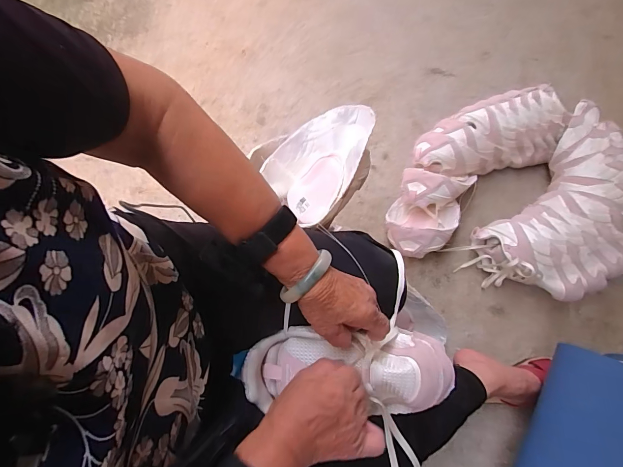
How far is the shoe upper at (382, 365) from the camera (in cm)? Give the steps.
Edge pixels: (240, 371), (455, 371)
True span: about 24.8 cm
Apparent span = 455 - 240 = 215 px
Focal length: about 340 px
Depth = focal length * true span / apparent span = 340 * 24.8 / 215 = 39.2 cm
